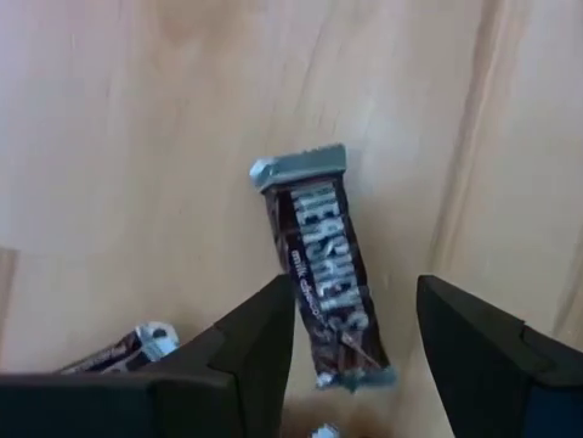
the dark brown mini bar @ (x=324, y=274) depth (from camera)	0.130 m
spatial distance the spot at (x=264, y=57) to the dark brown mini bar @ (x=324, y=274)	0.075 m
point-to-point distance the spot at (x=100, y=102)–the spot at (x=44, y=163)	0.027 m
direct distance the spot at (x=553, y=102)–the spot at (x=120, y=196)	0.156 m
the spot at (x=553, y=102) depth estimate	0.135 m
